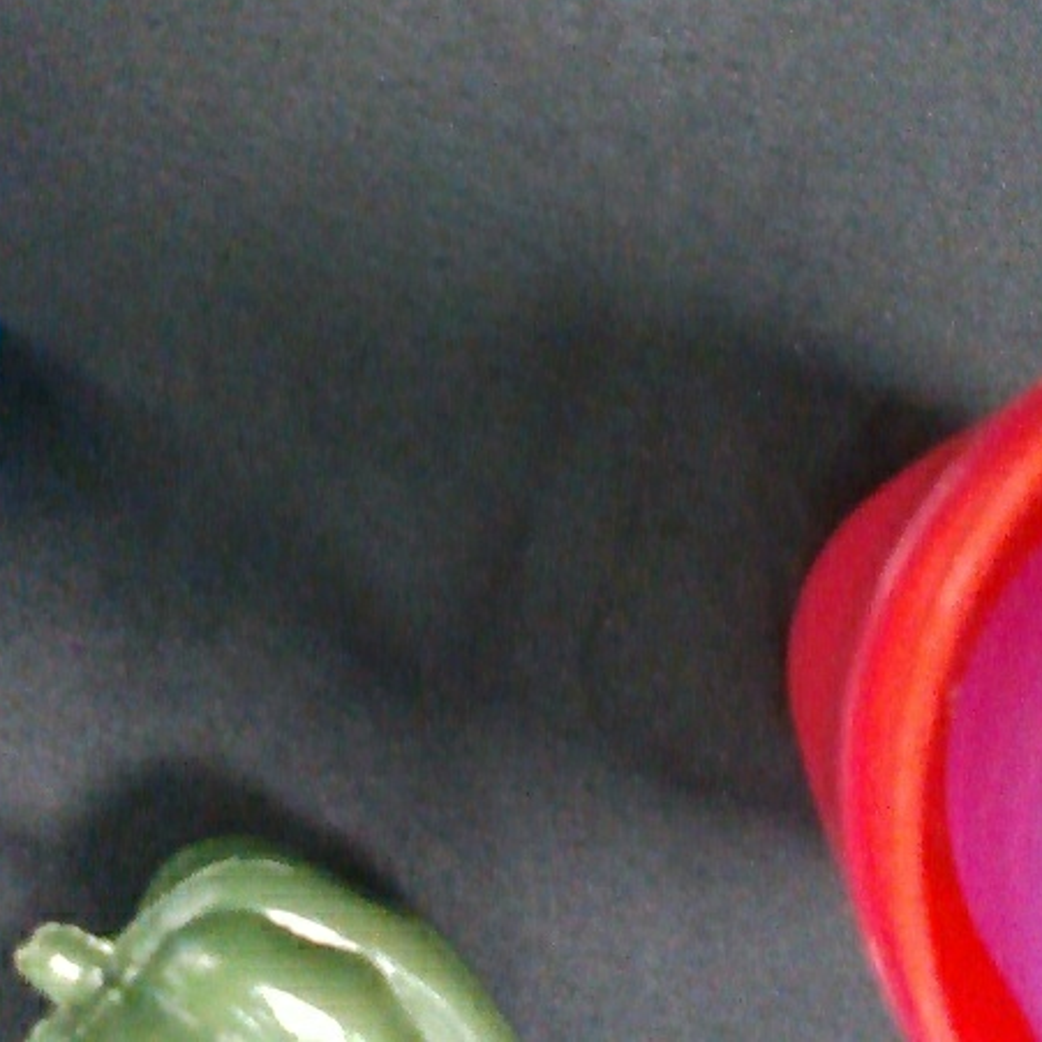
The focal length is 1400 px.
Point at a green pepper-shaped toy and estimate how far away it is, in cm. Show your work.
Location: (250, 948)
Edges: (28, 940), (442, 940)
Size in pixels = 442 - 28 = 414 px
Physical size ≈ 4.8 cm
Depth = focal length · physical size / size in pixels = 1400 · 4.8 / 414 = 16.2 cm
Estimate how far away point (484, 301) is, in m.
0.194
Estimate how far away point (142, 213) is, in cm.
19.5
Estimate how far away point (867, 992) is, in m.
0.192
